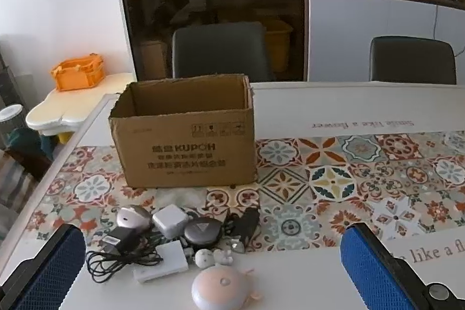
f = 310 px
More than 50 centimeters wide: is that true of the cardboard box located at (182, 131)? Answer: Nope
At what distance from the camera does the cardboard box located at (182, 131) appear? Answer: Approximately 48.6 centimeters
